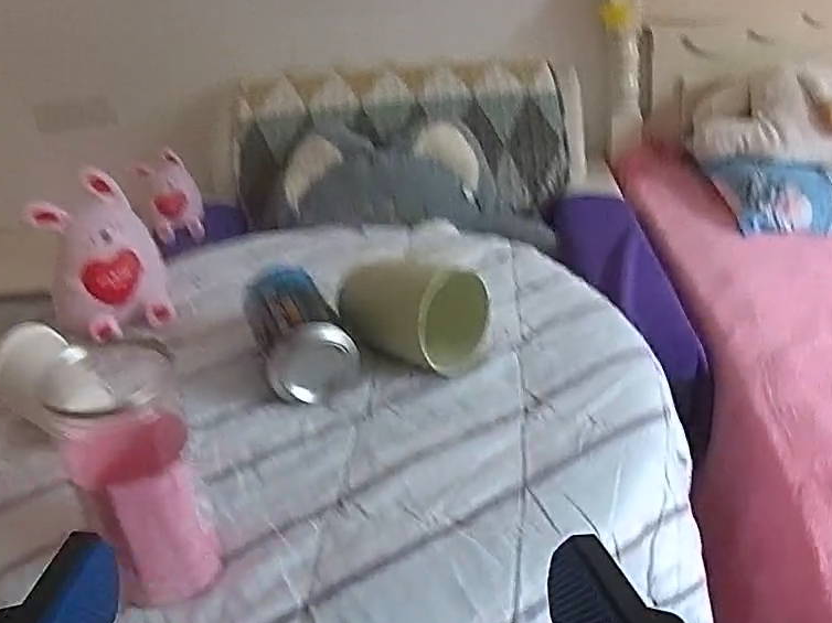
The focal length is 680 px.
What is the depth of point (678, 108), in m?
1.25
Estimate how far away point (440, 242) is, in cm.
70.5
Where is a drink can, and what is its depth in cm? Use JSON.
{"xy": [309, 355], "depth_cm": 46.8}
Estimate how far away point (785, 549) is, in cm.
51.8
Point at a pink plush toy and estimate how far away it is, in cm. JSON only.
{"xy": [113, 271], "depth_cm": 59.7}
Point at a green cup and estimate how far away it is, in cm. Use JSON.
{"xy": [426, 315], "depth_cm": 48.3}
